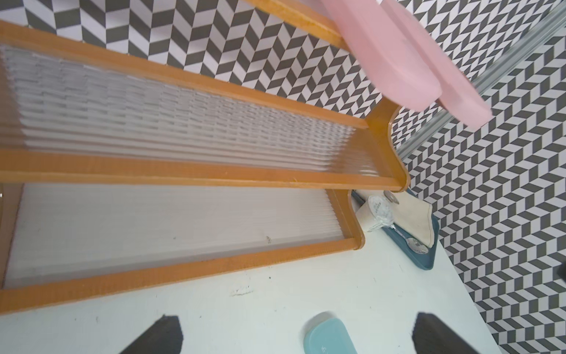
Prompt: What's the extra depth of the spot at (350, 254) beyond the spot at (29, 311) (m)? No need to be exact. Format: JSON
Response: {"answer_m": 0.26}

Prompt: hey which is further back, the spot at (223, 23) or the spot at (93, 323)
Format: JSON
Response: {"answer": "spot at (223, 23)"}

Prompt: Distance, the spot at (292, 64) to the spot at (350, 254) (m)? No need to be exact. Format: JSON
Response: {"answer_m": 0.36}

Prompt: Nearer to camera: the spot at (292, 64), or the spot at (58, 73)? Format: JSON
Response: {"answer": "spot at (58, 73)"}

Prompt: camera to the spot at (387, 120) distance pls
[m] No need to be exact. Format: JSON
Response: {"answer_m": 0.44}

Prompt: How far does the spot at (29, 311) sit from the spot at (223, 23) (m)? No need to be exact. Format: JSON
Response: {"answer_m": 0.39}

